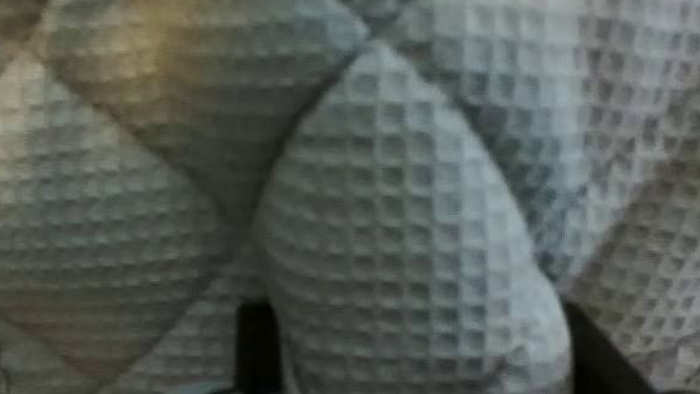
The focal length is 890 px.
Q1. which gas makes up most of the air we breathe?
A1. nitrogen

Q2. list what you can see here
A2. grey waffle-textured padded fabric, two dark gripper fingers

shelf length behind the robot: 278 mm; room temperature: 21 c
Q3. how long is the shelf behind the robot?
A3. 278 mm

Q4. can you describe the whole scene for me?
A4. it's a close-up of pale grey, waffle-textured fabric with diagonal seams that give it a quilted look. a puffy, pointed section bulges up in the middle, with a dark gripper finger on each side of it at the bottom. the picture is dim and a bit blurry, with a warm tint near the top left.

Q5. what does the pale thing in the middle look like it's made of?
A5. it looks like soft, padded fabric with a waffle texture.

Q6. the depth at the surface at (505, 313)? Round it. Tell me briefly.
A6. Estimated at 14 cm.

